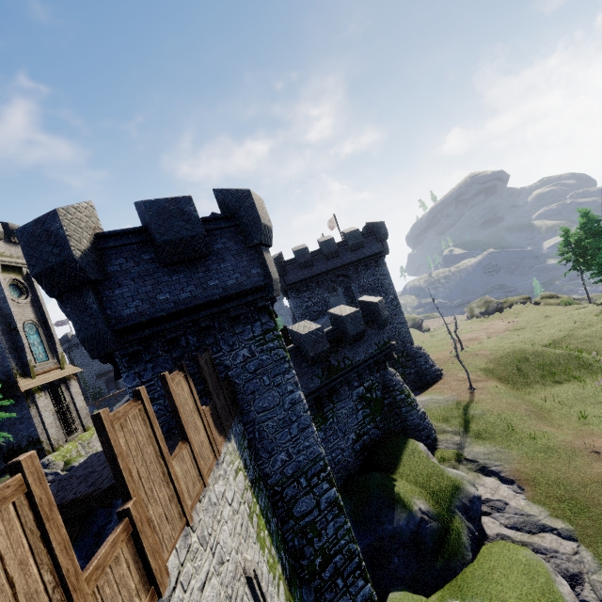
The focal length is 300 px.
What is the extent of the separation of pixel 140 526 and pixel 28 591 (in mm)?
1329

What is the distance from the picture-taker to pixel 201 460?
574cm

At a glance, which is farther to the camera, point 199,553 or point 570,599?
point 570,599

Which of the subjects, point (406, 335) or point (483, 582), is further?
point (406, 335)

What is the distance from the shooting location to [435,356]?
1451 inches

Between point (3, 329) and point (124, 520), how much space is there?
30.6 meters

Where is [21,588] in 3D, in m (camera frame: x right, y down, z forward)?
(-2.04, 2.10, 2.20)

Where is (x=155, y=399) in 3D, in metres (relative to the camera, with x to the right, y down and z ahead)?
(-4.04, 2.73, 8.36)

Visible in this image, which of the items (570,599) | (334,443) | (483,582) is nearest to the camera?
(570,599)

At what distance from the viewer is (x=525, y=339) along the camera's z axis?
3428cm

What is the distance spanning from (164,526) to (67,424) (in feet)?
104

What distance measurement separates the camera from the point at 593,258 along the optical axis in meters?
42.1

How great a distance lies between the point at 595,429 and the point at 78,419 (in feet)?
129

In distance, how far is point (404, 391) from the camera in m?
19.6

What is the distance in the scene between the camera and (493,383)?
2433 cm

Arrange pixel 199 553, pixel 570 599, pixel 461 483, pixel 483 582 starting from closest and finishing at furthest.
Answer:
pixel 199 553 < pixel 570 599 < pixel 483 582 < pixel 461 483

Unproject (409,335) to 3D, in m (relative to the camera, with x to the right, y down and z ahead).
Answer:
(10.53, 3.33, 29.19)

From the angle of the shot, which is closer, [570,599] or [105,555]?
[105,555]

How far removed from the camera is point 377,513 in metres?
14.3

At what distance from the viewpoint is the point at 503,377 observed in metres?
25.6

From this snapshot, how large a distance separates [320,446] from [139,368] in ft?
21.8

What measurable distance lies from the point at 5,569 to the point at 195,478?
3323 mm

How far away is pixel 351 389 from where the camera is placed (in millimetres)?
18125
